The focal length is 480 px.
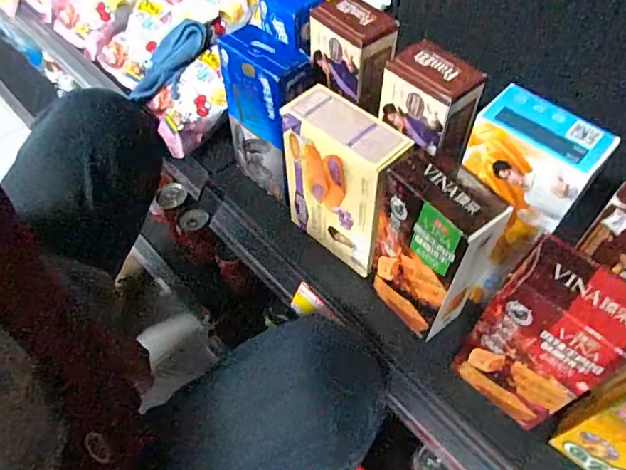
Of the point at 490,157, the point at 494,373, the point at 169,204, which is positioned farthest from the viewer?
the point at 169,204

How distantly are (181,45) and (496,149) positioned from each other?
47.5cm

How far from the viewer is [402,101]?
1.396 ft

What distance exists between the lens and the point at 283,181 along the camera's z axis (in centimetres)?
58.3

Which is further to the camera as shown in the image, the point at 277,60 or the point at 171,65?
the point at 171,65

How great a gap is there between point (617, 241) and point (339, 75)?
11.37 inches

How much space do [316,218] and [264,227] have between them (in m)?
0.092

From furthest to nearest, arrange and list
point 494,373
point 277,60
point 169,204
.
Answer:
point 169,204 > point 277,60 > point 494,373

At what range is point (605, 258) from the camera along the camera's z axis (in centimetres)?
35.7

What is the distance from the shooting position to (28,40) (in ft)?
3.784

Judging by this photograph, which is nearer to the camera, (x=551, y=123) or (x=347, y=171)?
(x=551, y=123)

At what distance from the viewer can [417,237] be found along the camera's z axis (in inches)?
15.65

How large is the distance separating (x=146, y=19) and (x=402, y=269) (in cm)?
54.2

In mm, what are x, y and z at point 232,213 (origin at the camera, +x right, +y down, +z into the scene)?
(-101, -27, 614)

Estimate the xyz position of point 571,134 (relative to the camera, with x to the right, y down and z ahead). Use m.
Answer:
(0.189, -0.073, 0.346)

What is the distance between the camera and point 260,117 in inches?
20.65

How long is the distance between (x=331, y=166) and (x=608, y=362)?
10.54 inches

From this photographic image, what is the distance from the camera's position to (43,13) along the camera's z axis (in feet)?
2.713

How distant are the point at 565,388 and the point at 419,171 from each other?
7.92 inches

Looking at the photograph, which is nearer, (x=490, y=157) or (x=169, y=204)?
(x=490, y=157)

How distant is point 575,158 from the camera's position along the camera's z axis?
337 millimetres

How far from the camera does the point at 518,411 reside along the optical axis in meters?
0.434

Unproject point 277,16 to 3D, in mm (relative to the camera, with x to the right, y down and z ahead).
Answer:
(-37, -225, 502)
